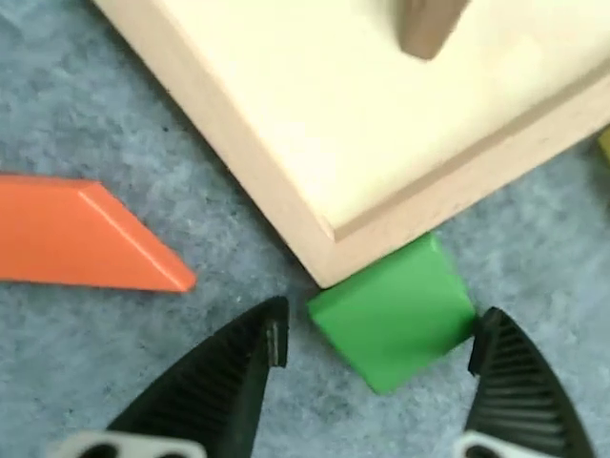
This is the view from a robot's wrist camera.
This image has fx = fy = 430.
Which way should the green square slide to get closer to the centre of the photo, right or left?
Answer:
Left
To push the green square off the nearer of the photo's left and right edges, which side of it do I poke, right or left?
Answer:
Left
